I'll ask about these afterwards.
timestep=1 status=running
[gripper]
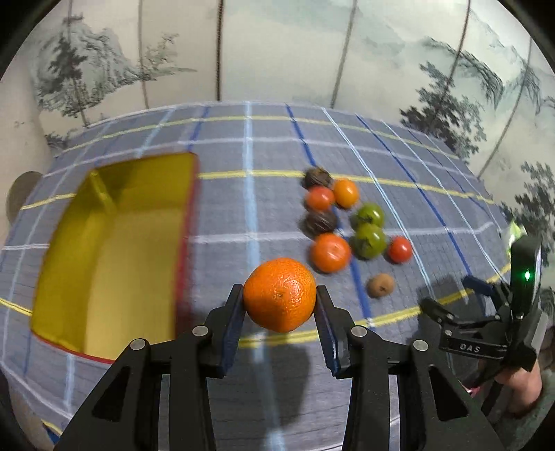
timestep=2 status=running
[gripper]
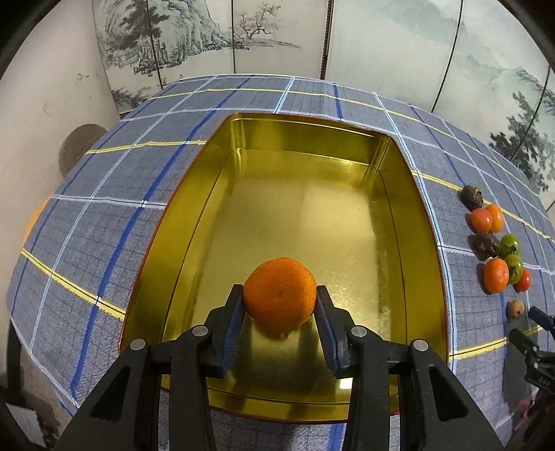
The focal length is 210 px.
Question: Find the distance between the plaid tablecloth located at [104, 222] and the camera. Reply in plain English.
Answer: About 6.9 inches.

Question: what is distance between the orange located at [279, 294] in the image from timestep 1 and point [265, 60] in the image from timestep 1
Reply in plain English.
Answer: Roughly 34.9 inches.

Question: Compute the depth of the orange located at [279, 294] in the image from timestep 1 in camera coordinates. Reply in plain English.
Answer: Looks like 3.9 inches.

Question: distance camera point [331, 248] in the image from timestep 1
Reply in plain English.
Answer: Looks like 7.7 inches.

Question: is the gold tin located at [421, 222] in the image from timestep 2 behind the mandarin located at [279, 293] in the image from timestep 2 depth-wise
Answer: Yes

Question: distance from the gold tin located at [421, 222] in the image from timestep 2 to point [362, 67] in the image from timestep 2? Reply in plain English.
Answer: Looks like 31.8 inches.

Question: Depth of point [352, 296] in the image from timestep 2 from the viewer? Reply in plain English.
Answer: Around 5.7 inches.

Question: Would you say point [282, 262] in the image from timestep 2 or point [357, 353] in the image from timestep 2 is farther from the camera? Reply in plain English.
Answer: Point [282, 262] in the image from timestep 2 lies farther out.

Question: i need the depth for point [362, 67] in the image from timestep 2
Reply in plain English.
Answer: The camera is 23.0 inches from point [362, 67] in the image from timestep 2.

